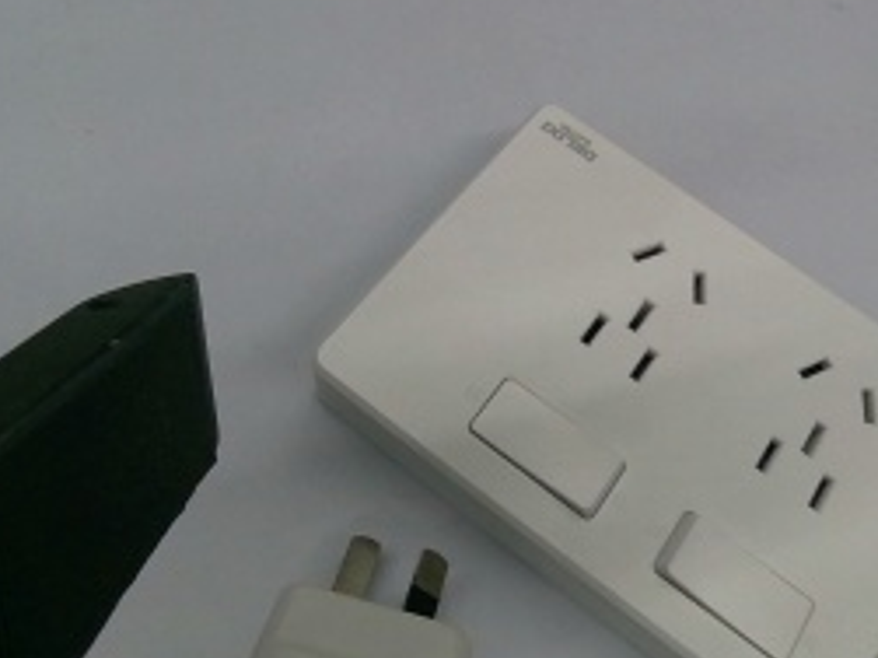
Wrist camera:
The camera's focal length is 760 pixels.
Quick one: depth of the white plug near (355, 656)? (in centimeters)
12.1 centimeters from the camera.
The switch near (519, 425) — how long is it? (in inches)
About 1.1 inches.
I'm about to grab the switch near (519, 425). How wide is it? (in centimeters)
Just about 1.2 centimeters.
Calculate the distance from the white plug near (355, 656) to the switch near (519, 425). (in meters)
0.050 meters or so.
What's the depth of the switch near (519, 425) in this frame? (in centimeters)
About 14.9 centimeters.
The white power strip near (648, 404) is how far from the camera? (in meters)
About 0.155 meters from the camera.
